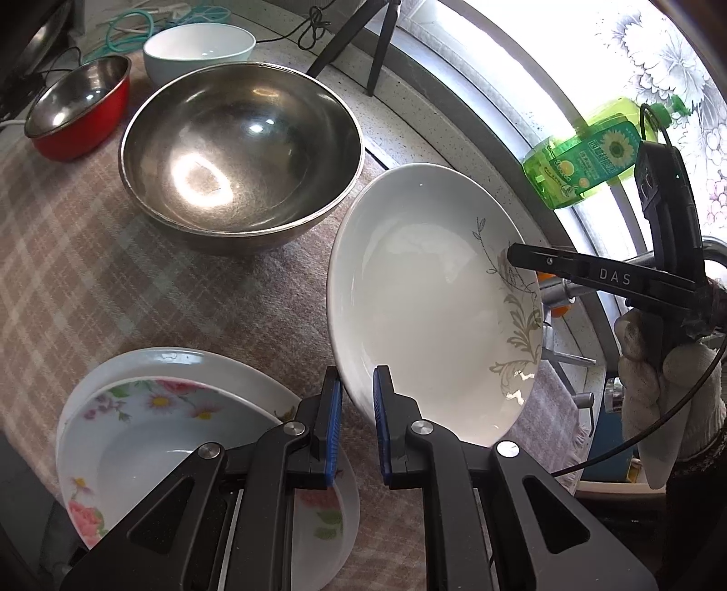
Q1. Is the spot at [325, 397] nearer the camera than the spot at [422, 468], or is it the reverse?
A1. the spot at [422, 468]

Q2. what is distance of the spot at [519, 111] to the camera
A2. 32.4 cm

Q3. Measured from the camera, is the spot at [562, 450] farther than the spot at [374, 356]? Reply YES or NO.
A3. YES

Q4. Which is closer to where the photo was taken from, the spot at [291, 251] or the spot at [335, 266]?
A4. the spot at [335, 266]

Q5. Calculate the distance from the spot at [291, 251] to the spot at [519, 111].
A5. 44.0 cm

